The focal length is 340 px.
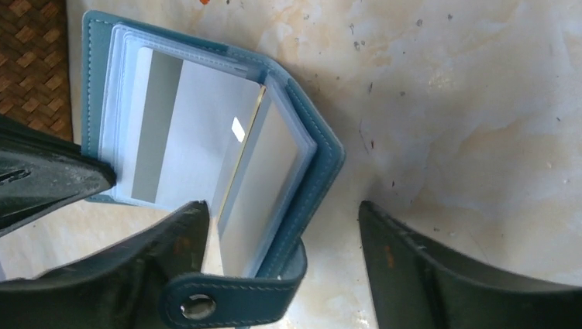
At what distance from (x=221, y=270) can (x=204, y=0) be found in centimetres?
16.5

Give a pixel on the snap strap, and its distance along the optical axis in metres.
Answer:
(225, 303), 0.091 metres

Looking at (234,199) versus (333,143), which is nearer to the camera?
(333,143)

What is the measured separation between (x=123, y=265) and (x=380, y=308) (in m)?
0.082

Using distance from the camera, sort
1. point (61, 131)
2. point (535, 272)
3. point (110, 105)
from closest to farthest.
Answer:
point (535, 272), point (110, 105), point (61, 131)

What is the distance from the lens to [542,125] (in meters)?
0.107

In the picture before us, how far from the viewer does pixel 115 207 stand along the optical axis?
29.1 cm

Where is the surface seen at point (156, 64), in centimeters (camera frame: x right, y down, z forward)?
(-5.7, -4.2, 14.0)

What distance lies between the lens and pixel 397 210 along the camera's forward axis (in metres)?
0.143

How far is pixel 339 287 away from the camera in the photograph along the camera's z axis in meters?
0.172

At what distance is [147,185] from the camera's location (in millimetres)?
172

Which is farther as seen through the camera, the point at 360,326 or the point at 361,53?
the point at 360,326

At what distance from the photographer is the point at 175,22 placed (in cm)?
19.0

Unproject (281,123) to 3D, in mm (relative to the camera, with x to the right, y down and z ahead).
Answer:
(-3, -15, 122)

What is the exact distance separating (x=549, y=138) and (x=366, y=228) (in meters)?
0.069

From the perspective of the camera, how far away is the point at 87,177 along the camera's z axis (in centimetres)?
15.9

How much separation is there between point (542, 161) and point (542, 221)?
2.1cm

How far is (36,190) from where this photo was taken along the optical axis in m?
0.159
